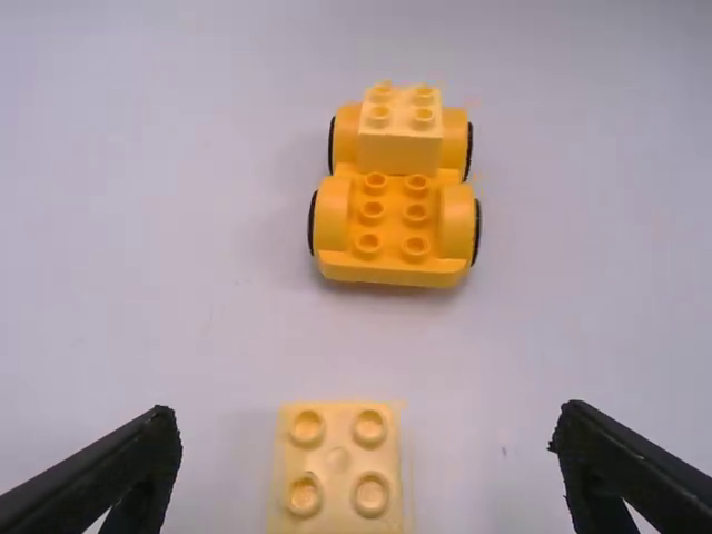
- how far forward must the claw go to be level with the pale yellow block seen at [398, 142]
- 3.9 in
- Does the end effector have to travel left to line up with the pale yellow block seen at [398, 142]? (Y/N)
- N
